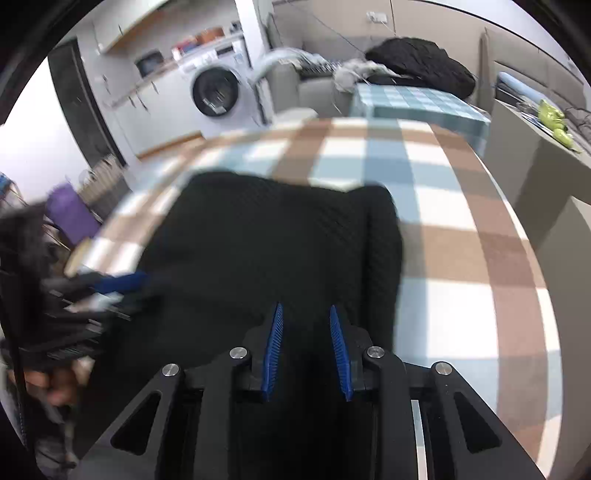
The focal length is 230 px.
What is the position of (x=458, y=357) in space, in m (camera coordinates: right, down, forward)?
(0.108, 0.072, 0.120)

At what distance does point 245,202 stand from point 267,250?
0.186 ft

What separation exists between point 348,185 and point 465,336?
19.9cm

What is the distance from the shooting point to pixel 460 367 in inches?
4.53

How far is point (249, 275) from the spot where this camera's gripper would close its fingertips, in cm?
4.8

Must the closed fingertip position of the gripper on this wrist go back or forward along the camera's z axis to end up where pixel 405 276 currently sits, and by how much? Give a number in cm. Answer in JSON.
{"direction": "forward", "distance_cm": 4.0}

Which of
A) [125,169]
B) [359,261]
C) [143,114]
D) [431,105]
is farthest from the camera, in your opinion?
[125,169]

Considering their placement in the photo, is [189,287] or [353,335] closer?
[353,335]

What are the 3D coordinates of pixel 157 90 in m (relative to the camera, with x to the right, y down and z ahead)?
(-1.456, -1.635, 1.453)

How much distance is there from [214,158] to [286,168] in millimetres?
173

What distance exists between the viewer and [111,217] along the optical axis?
0.347m

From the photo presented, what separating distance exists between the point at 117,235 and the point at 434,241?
0.455 metres

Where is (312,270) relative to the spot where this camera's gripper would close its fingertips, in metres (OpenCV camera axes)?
(0.004, -0.027, 0.010)

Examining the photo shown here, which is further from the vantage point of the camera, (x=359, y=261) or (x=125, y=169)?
(x=125, y=169)

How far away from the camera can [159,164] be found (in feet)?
1.457

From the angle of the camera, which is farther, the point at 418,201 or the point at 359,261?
the point at 418,201

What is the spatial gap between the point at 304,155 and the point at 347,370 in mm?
309

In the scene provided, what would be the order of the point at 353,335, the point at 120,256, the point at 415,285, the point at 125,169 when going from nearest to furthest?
the point at 353,335
the point at 415,285
the point at 120,256
the point at 125,169

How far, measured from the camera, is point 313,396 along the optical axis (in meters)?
0.096

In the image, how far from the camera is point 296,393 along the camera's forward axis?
9.7 centimetres

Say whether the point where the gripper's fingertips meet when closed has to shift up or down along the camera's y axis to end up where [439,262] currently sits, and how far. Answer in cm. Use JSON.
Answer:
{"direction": "up", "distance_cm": 3.0}

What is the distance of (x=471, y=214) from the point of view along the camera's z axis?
19.6 centimetres

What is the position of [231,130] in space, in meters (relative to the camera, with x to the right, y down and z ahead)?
(-0.661, -1.125, 1.761)

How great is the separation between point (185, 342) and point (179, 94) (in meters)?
2.339

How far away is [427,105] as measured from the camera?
0.747m

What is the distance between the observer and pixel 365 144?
0.316m

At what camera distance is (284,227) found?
0.162 m
